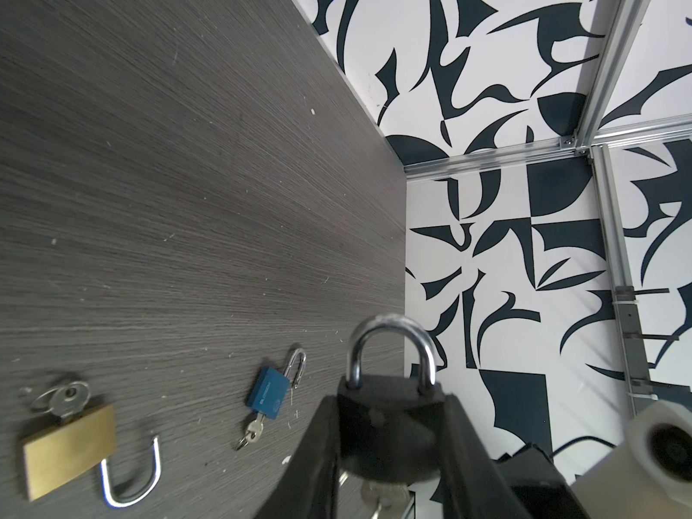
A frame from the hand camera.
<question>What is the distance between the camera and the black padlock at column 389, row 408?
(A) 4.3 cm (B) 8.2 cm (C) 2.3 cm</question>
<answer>B</answer>
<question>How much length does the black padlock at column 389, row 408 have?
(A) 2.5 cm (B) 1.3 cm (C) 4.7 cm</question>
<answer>C</answer>
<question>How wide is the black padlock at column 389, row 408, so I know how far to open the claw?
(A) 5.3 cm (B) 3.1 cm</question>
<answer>B</answer>
